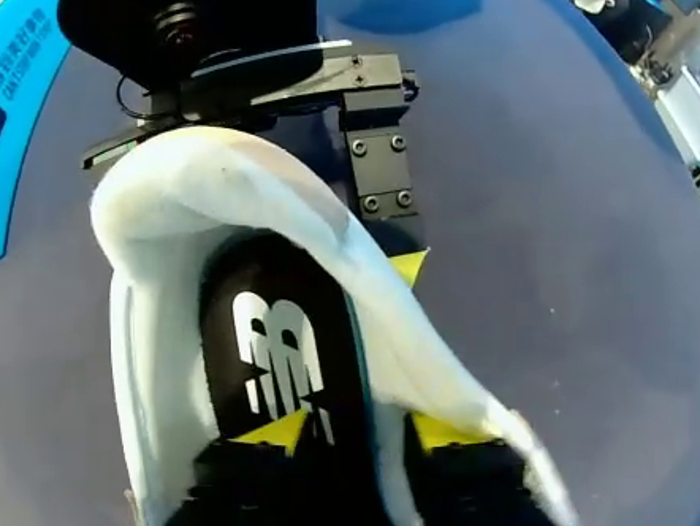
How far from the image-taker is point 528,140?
19.1cm

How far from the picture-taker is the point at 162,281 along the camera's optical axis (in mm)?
87

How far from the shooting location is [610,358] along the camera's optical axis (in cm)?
15.2

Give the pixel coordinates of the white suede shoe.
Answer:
(175, 213)

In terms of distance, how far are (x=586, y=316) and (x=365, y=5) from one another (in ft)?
0.97

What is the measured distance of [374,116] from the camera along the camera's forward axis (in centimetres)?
10.6

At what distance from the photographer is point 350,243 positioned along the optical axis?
0.251ft

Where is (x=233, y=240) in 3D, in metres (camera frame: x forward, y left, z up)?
(0.115, 0.042, 0.009)

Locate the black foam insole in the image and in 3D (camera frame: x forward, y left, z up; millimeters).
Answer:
(284, 354), at (113, 23, -32)

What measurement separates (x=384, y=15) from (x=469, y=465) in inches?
11.97

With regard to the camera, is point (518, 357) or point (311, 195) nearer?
point (311, 195)

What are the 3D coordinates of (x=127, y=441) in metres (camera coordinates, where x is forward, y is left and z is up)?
(0.066, 0.061, -0.046)

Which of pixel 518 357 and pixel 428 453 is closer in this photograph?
pixel 428 453

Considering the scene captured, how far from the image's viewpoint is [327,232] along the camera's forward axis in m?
0.07

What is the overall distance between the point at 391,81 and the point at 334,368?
3.88 inches

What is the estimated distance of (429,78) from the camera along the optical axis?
0.669 ft

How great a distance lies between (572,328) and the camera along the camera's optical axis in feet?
0.52

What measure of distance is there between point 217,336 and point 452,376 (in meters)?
0.08

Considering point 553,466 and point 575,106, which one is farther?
point 575,106
